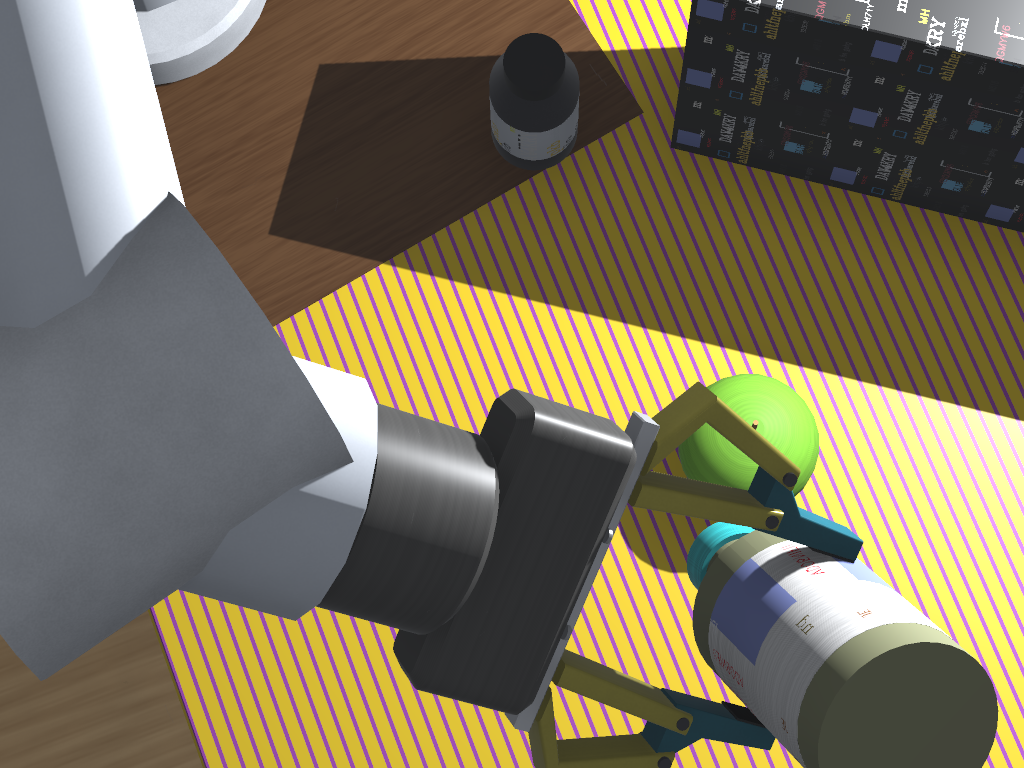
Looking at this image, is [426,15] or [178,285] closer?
[178,285]

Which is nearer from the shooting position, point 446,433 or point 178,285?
point 178,285

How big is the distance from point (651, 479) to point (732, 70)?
1.368 feet

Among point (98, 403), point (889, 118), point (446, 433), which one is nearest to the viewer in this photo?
point (98, 403)

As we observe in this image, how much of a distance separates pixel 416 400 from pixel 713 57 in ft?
0.761

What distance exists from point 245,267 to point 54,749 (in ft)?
2.230

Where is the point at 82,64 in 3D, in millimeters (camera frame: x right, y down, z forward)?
(-122, -91, 706)

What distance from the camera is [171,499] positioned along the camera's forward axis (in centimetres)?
69.0

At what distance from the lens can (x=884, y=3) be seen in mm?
1086

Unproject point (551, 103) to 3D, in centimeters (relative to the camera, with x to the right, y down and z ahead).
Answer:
(1.9, -13.6, 120.7)

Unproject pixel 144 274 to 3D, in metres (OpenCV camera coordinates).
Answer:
(-0.103, -0.031, 0.694)

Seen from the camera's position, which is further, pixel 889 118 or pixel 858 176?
pixel 858 176

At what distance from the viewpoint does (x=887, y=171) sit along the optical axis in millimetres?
1233

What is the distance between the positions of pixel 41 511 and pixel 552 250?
2.017 ft

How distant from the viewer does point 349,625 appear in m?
1.216

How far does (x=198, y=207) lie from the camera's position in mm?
1273

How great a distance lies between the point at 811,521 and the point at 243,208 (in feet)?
1.763

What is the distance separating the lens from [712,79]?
46.44 inches

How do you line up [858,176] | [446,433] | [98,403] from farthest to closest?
1. [858,176]
2. [446,433]
3. [98,403]

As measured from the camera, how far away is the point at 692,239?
4.154 ft

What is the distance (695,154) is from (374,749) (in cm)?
34.4

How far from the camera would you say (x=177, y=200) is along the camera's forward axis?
2.334 ft

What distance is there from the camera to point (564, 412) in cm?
77.1
